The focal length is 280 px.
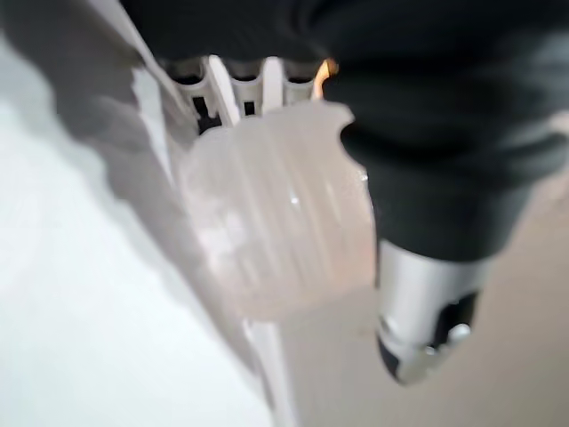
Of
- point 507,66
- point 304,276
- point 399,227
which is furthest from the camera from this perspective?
point 304,276

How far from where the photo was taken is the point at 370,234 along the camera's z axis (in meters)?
0.108

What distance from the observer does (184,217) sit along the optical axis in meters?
0.148

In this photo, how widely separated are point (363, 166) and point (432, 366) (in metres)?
0.067

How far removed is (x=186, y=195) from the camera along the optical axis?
0.109 metres

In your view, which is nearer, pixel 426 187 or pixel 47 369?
pixel 426 187

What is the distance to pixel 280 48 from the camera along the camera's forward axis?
72 mm

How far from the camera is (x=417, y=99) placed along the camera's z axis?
48mm

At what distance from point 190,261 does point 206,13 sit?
11.5cm

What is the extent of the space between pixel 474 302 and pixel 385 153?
44 mm

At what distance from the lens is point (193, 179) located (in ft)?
0.357

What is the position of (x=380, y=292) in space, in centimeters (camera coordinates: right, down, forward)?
(2.5, 1.8, 7.9)

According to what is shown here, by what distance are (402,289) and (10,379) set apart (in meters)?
0.168

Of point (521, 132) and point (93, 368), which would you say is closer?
point (521, 132)

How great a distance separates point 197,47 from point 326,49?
0.039m

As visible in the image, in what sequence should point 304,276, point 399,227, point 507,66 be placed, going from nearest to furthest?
1. point 507,66
2. point 399,227
3. point 304,276

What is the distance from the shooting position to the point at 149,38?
8.1 cm

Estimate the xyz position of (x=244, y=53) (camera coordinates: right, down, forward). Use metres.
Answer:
(-0.013, -0.049, 0.077)

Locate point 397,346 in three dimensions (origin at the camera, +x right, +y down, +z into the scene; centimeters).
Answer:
(3.2, 3.4, 8.3)

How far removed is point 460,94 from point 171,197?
137 mm

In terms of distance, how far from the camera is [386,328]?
0.083m

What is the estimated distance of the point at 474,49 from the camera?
0.137 ft

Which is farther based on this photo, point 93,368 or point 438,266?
point 93,368
